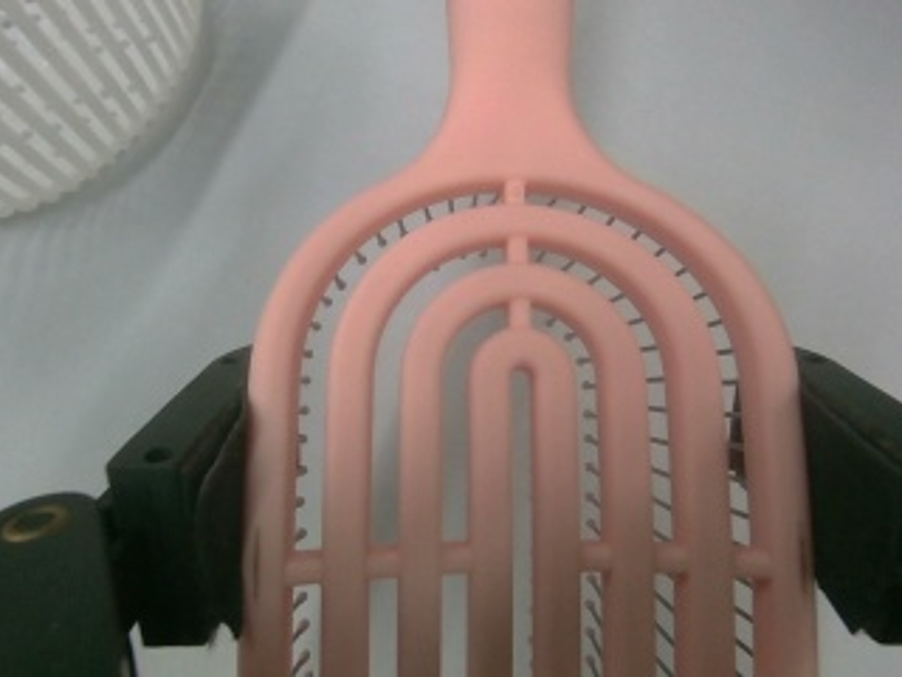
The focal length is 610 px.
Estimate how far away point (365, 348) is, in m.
0.082
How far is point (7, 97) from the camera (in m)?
0.139
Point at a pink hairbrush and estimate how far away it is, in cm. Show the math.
Pixel: (418, 260)
Endpoints: (257, 338), (787, 338)
Size in pixels = 787 - 257 = 530 px
Real size ~ 7.0 cm
Distance = focal length * real size / size in pixels = 610 * 7.0 / 530 = 8.1 cm
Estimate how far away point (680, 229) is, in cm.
8.4
